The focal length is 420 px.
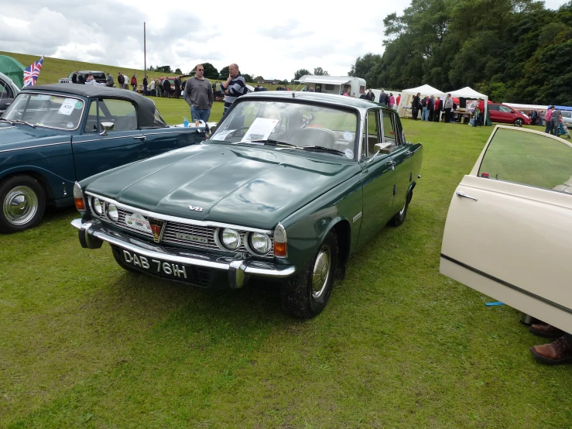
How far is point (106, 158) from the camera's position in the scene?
5441 millimetres

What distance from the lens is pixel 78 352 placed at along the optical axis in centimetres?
282

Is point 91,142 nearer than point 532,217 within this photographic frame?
No

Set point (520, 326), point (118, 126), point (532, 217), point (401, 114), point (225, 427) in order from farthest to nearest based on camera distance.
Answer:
point (401, 114) > point (118, 126) > point (520, 326) > point (532, 217) > point (225, 427)

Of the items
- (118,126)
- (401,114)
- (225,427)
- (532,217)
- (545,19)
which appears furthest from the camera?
(545,19)

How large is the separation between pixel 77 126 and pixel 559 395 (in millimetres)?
5535

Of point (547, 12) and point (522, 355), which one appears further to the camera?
point (547, 12)

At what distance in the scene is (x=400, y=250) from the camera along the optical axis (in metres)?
4.88

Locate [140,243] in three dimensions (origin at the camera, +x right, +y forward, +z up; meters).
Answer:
(-1.03, 2.97, -0.20)

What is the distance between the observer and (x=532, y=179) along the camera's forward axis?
305cm

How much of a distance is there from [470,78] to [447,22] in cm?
1981

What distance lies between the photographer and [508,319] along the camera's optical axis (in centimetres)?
353

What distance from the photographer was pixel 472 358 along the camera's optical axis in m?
3.00

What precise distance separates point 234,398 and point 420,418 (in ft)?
3.59

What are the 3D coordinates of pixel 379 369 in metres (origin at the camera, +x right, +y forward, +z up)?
(0.63, 2.82, -1.04)

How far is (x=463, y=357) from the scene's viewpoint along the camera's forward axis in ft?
9.88

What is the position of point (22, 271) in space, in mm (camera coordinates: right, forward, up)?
(-2448, 3904, -528)

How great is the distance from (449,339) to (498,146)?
1550 mm

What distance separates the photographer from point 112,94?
570cm

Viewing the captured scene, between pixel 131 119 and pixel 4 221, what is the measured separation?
2.17m

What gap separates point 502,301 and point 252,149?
2387 mm

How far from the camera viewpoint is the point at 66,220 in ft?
17.4

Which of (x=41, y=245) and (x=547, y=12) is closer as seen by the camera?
(x=41, y=245)
